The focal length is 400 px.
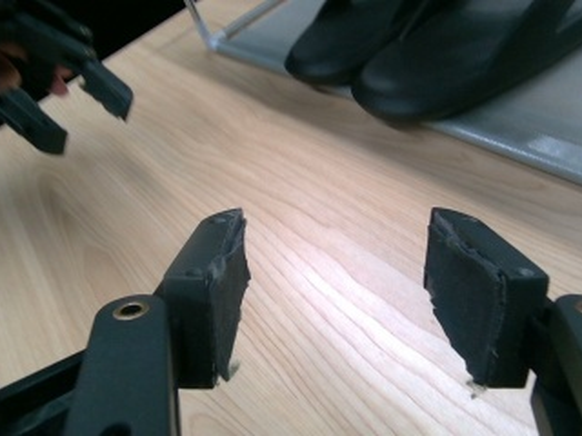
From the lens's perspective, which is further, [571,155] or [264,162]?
[264,162]

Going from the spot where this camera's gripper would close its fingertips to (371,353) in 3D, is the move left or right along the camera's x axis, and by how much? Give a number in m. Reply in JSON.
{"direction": "right", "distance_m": 0.028}

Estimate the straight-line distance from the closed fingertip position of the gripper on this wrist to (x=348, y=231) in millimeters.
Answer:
138

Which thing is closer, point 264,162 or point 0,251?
point 264,162

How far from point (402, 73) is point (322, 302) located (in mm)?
168

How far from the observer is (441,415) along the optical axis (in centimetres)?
17.2

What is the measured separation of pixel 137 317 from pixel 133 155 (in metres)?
0.344

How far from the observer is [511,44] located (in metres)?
0.252

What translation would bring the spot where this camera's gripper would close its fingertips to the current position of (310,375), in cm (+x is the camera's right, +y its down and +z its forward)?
(-0.3, 7.3, 8.8)

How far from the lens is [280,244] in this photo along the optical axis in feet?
0.847

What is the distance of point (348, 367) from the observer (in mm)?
196

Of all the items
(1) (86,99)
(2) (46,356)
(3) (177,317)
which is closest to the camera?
(3) (177,317)

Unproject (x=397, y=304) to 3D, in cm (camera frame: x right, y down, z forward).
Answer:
(5.7, 4.6, 20.9)

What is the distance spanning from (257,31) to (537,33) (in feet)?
0.982

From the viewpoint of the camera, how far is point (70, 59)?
27.2cm

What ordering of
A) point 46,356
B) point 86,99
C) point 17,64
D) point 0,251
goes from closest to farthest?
point 46,356
point 17,64
point 0,251
point 86,99

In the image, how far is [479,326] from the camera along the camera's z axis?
75 mm

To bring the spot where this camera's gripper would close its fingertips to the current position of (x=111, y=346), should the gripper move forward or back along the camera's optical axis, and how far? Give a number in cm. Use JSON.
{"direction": "back", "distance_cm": 5.1}

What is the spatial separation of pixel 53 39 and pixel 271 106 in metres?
0.170

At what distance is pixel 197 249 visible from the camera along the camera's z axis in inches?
3.19

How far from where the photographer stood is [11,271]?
32.7cm

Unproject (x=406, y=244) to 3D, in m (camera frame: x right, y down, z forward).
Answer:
(0.068, 0.016, 0.230)

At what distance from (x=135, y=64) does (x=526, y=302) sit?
0.549 metres

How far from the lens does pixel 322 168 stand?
0.290 metres

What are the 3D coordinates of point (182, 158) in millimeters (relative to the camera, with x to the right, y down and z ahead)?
(-95, -52, 351)

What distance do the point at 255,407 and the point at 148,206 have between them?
0.192 m
